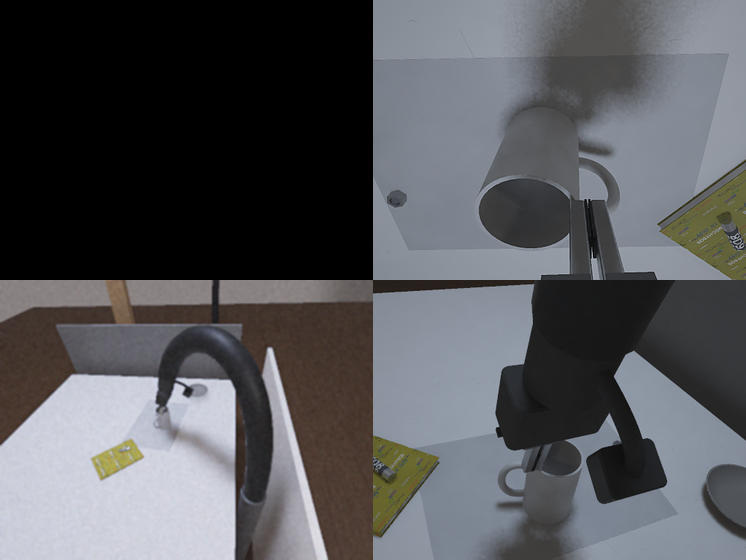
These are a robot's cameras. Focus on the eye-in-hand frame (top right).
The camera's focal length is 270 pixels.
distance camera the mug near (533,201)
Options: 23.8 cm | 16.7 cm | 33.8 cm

23.8 cm

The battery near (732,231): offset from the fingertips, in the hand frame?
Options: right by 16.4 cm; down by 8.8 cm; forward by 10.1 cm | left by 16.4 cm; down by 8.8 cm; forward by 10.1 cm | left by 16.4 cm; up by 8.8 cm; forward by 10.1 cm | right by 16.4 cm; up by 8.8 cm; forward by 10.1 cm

right by 16.4 cm; down by 8.8 cm; forward by 10.1 cm

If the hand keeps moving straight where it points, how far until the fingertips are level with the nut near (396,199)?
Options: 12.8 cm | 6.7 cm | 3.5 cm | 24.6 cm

12.8 cm

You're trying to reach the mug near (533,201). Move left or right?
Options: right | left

left

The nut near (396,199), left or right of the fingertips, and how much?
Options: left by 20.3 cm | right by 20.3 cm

left by 20.3 cm

